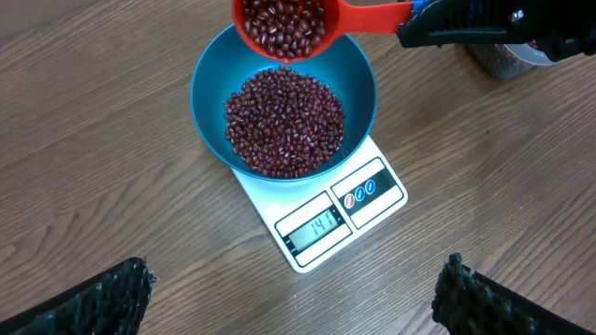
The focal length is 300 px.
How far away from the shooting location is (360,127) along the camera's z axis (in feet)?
0.943

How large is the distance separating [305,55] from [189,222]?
0.760 ft

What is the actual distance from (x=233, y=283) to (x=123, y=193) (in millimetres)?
161

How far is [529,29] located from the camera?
17.8 cm

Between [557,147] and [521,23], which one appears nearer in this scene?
[521,23]

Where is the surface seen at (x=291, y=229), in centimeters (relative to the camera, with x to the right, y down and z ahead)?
(-0.7, 6.6, 32.3)

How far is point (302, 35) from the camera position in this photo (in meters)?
0.192

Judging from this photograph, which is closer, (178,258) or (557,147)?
(178,258)

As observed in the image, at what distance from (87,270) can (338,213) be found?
0.276 m

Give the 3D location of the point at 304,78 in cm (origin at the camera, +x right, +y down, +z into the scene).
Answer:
(0.7, -10.0, 33.9)

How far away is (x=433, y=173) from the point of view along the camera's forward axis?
14.44 inches

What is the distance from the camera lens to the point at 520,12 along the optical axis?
0.173 meters

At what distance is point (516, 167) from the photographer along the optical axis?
373 mm

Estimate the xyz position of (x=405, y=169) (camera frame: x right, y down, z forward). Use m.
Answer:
(0.130, 0.003, 0.366)

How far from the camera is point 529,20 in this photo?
0.569 ft

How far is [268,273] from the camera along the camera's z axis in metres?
0.329

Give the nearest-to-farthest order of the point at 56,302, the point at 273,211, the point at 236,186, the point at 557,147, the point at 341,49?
the point at 56,302, the point at 341,49, the point at 273,211, the point at 236,186, the point at 557,147

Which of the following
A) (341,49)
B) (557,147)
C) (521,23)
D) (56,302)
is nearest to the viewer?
(56,302)

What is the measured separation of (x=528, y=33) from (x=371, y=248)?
0.242 m

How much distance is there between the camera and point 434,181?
36.4cm

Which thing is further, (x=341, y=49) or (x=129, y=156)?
(x=129, y=156)

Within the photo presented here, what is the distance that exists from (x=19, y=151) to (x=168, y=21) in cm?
24.0

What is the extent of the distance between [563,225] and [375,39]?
327mm
